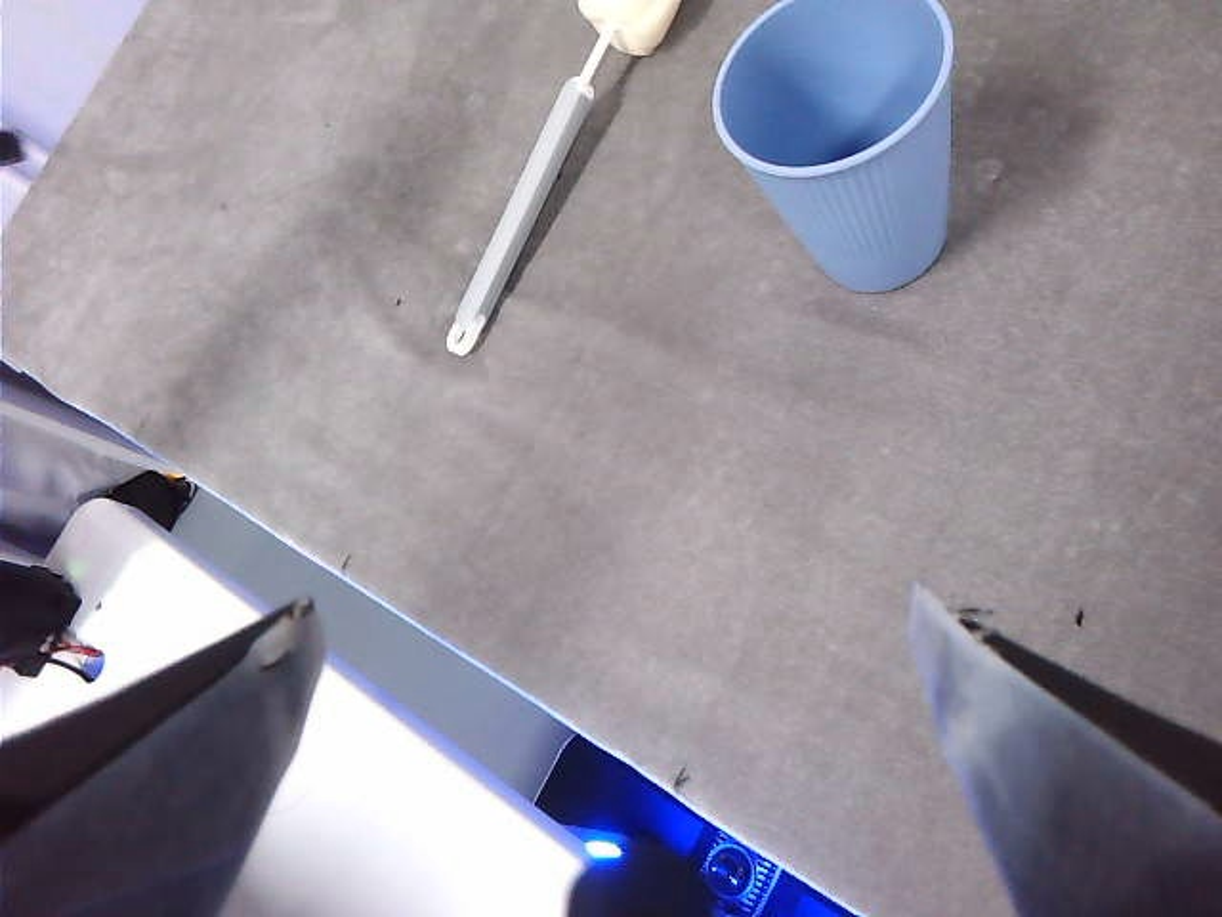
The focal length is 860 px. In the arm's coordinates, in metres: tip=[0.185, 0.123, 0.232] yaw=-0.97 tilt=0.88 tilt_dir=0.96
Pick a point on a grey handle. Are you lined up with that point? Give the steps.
Grey handle: at (575, 100)
Going straight down, the gripper lands at: (858, 765)
Gap right in the image ≈ -0.115 m
Gap up in the image ≈ 0.352 m
Image right, in the arm's axes = (cos(yaw), sin(yaw)) = (cos(-0.97), sin(-0.97)) = (0.565, -0.825)
Image up, in the arm's axes = (-sin(yaw), cos(yaw)) = (0.825, 0.565)
Move = gap right × image right + gap up × image up = -0.115 × (0.565, -0.825) + 0.352 × (0.825, 0.565) = (0.225, 0.294) m
Goal = tip + move = (0.185, 0.123) + (0.225, 0.294) = (0.410, 0.417) m
Length of the move = √(0.225² + 0.294²) = 0.370 m
Lined up (within 0.02 m)? 0.370 ≥ 0.02, so no
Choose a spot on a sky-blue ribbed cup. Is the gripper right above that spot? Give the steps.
Sky-blue ribbed cup: at (833, 86)
Going straight down, the gripper lands at: (858, 765)
Gap right in the image ≈ 0.028 m, after correcting for the viewing angle (in raw pixels, the point is left of the landing spot)
Gap up in the image ≈ 0.253 m
Image right, in the arm's axes = (cos(yaw), sin(yaw)) = (cos(-0.97), sin(-0.97)) = (0.565, -0.825)
Image up, in the arm's axes = (-sin(yaw), cos(yaw)) = (0.825, 0.565)
Move = gap right × image right + gap up × image up = 0.028 × (0.565, -0.825) + 0.253 × (0.825, 0.565) = (0.225, 0.120) m
Goal = tip + move = (0.185, 0.123) + (0.225, 0.120) = (0.410, 0.243) m
Length of the move = √(0.225² + 0.120²) = 0.255 m
Lined up (within 0.02 m)? 0.255 ≥ 0.02, so no
